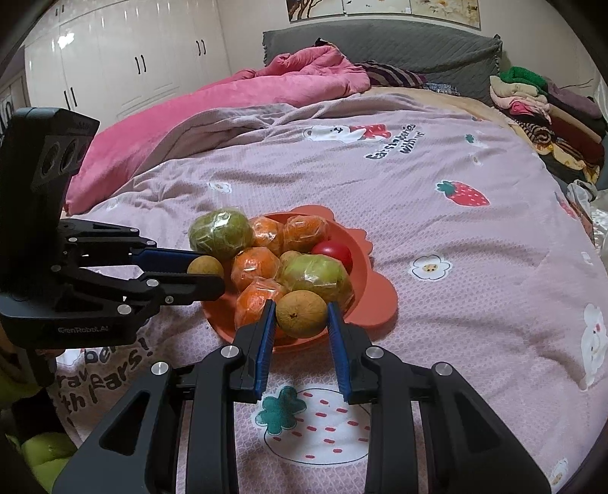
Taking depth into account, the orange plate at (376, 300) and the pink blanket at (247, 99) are 58.0 cm apart.
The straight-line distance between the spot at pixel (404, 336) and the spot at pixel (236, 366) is 11.0 cm.
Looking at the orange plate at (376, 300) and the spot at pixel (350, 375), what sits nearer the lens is the spot at pixel (350, 375).
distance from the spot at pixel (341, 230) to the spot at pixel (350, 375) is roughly 14.8 cm
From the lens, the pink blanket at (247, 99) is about 49.6 cm away.
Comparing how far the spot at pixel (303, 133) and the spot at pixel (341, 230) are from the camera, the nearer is the spot at pixel (341, 230).
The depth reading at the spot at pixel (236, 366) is 7.2 cm.
